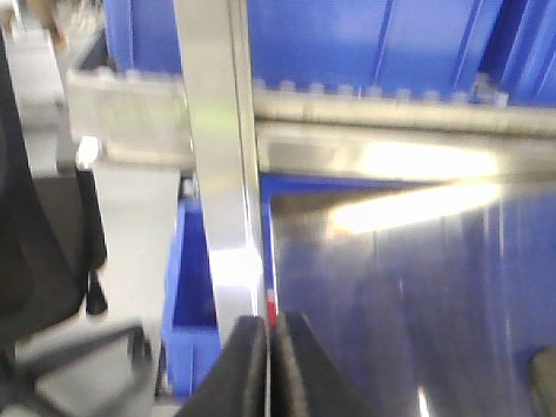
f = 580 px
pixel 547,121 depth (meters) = 0.651
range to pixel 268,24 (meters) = 0.662
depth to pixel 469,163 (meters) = 0.624
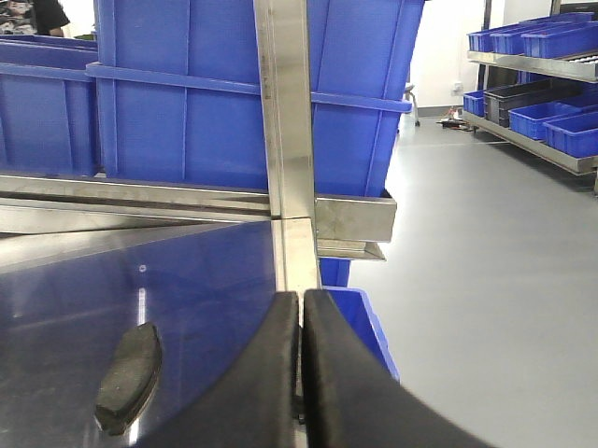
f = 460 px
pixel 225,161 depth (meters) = 0.715
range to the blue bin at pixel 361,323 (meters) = 1.191
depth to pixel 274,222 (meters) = 0.637
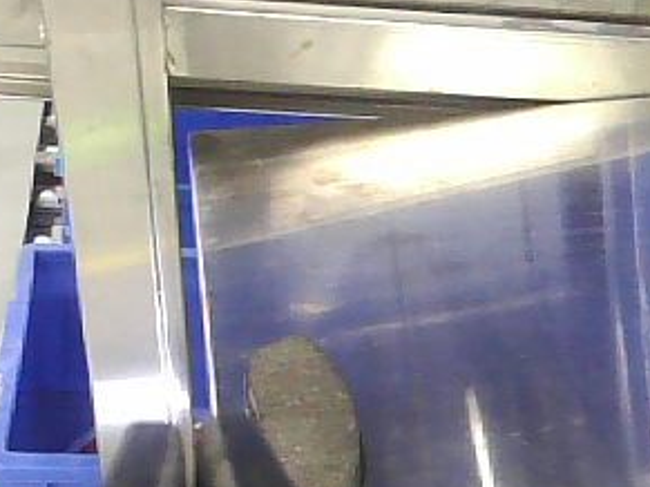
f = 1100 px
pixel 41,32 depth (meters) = 0.616
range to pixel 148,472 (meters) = 0.102
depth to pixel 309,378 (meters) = 0.386
